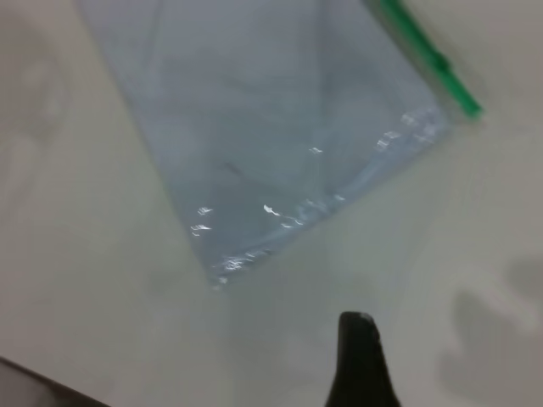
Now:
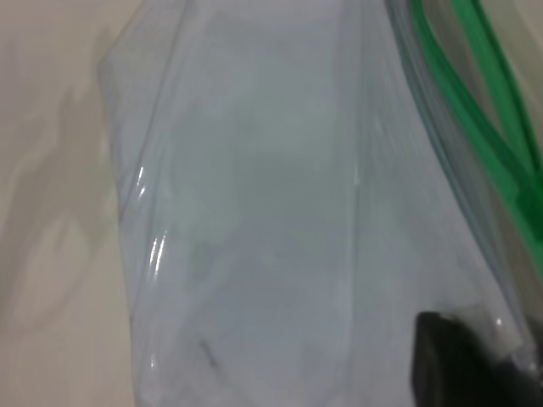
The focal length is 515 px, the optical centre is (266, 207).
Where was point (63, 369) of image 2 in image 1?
[76, 227]
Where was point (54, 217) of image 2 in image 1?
[36, 126]
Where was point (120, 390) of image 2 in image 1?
[145, 219]
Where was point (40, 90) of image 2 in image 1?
out of view
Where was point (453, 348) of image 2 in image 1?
on the gripper
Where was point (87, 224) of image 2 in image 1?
[82, 124]
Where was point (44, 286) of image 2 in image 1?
[35, 178]
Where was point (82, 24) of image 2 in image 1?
out of view
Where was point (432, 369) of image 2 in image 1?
on the gripper
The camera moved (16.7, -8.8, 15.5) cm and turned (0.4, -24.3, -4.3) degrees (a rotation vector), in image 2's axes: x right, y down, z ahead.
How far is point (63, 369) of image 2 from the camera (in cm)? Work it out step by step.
Match in image 1: (76, 227)
Lens distortion: small
Corrected for the turn = (76, 227) rotated by (-0.4, 24.3, 4.3) degrees = (301, 224)
Parallax in x = 301 − 63 = 238 px
Pixels from centre = 301 − 266 = 35 px
Depth = (focal length × move right − pixels from centre × move ahead) / parallax = (515 × 16.7 − 35 × 15.5) / 238 = (8600.5 − 542.5) / 238 = 8058 / 238 = 33.9 cm
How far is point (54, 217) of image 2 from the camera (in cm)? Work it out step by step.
Match in image 1: (36, 126)
Lens distortion: small
Corrected for the turn = (36, 126) rotated by (-0.4, 24.3, 4.3) degrees = (274, 129)
Parallax in x = 274 − 54 = 220 px
Pixels from centre = 274 − 266 = 8 px
Depth = (focal length × move right − pixels from centre × move ahead) / parallax = (515 × 16.7 − 8 × 15.5) / 220 = (8600.5 − 124) / 220 = 8476.5 / 220 = 38.5 cm
